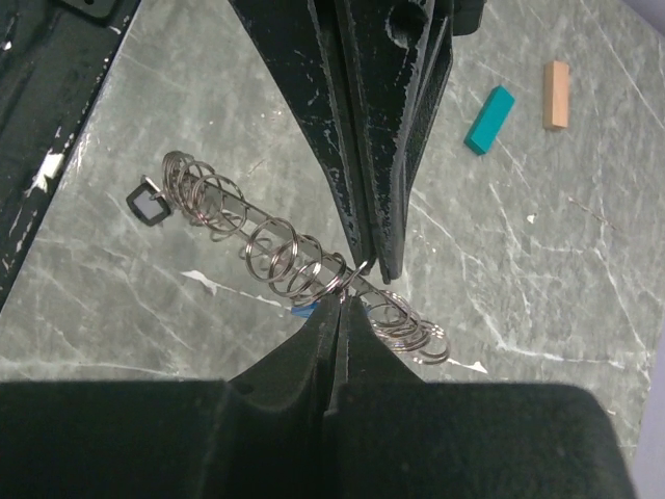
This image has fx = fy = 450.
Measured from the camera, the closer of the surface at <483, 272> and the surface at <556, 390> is the surface at <556, 390>.
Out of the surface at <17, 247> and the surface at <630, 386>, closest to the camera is the surface at <17, 247>.
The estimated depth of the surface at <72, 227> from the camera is 34.4 centimeters.
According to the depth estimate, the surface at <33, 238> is 33.5 centimeters from the camera.
